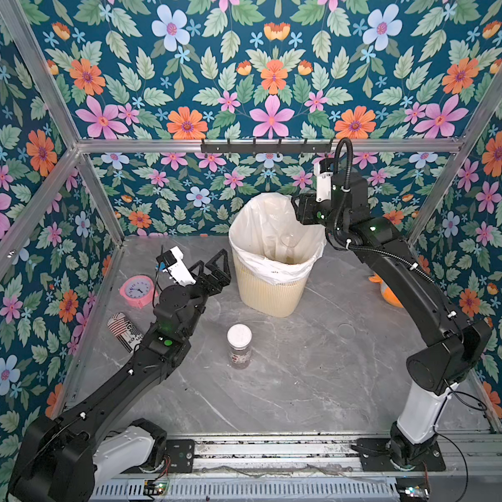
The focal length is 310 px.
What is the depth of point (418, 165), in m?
1.021
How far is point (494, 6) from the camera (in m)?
0.699
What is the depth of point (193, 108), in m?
0.876
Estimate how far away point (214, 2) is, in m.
0.687
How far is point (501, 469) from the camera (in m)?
0.736
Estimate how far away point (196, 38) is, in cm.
73.5
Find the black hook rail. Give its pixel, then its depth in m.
(229, 147), 0.945 m
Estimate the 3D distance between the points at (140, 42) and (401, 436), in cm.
108.9
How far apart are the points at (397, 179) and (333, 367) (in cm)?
67.6
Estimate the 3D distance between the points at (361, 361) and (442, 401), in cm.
36.6
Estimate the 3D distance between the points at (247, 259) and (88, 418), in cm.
46.8
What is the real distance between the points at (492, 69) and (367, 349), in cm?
82.6
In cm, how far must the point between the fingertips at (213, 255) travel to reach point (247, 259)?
8.7
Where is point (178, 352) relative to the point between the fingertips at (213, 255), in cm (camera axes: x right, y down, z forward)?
-5.1, 19.2, -16.0
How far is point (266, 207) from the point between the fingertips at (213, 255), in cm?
27.4
